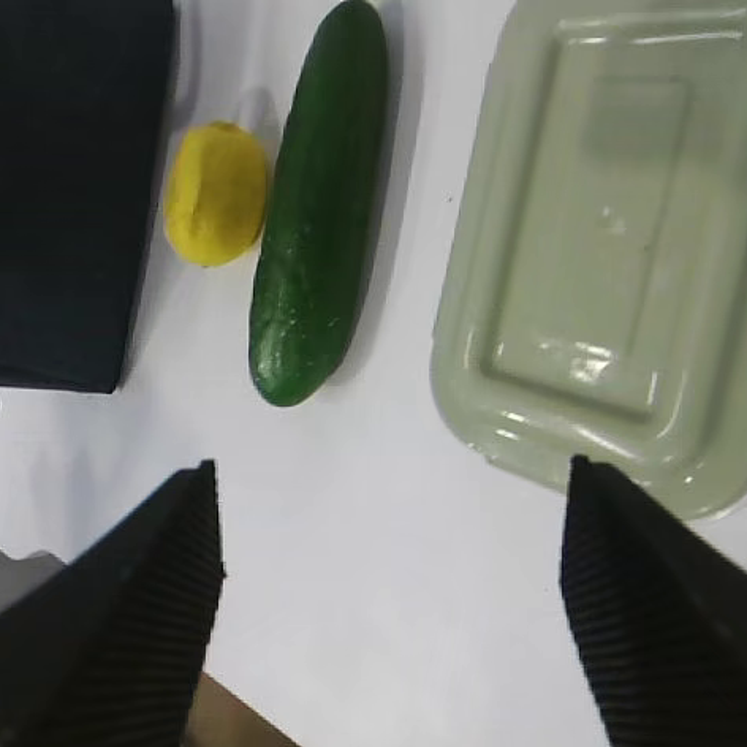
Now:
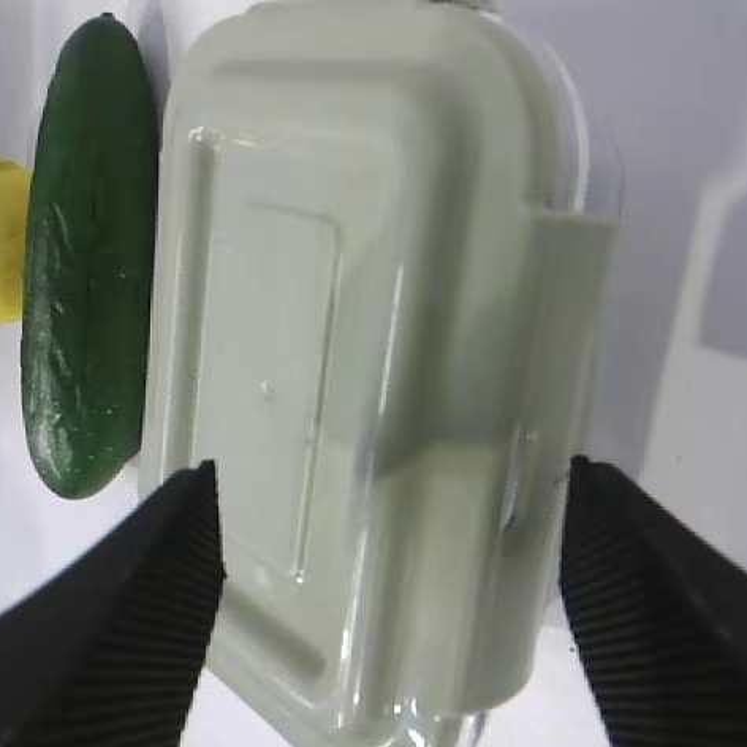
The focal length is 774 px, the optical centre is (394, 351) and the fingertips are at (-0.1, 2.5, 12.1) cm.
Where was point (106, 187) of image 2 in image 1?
[356, 134]
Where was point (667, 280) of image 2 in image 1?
out of view
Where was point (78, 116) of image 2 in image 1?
[340, 71]
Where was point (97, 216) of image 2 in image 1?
[347, 156]
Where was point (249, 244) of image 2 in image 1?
[595, 109]
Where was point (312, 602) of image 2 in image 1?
[643, 370]
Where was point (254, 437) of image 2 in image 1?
[588, 257]
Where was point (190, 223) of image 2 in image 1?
[535, 100]
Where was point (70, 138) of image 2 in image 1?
[329, 92]
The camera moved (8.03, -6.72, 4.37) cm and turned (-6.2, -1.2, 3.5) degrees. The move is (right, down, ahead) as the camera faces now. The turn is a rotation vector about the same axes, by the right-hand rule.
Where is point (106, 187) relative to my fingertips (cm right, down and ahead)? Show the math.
Same point in image 1: (356, 134)
Lens distortion: small
With the camera's turn undone = (356, 134) rotated by (6.2, 1.2, -3.5) degrees = (355, 43)
Parallax in x = 355 - 106 = 249 px
Pixels from centre = 355 - 394 = -39 px
Depth = (focal length × move right - pixels from centre × move ahead) / parallax = (774 × 8.03 - (-39) × 4.37) / 249 = (6215.22 - (-170.43)) / 249 = 6385.65 / 249 = 25.6 cm
Right of the camera = (x - centre x) × depth / focal length = (106 - 394) × 25.6 / 774 = -9.5 cm
Down from the camera = (y - centre y) × depth / focal length = (187 - 351) × 25.6 / 774 = -5.4 cm
Offset = (right, down, depth) - fingertips = (-9.5, -5.4, 25.6) - (-0.1, 2.5, 12.1) = (-9.4, -7.9, 13.5) cm
Between the fingers? no
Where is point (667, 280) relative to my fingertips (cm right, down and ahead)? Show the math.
Same point in image 1: out of view, so can't triangulate
Depth ≈ 15.5 cm
Right of the camera = (x - centre x) × depth / focal length = (667 - 394) × 15.5 / 774 = 5.5 cm
Down from the camera = (y - centre y) × depth / focal length = (280 - 351) × 15.5 / 774 = -1.4 cm
Offset = (right, down, depth) - fingertips = (5.5, -1.4, 15.5) - (-0.1, 2.5, 12.1) = (5.6, -3.9, 3.4) cm
Between the fingers? no
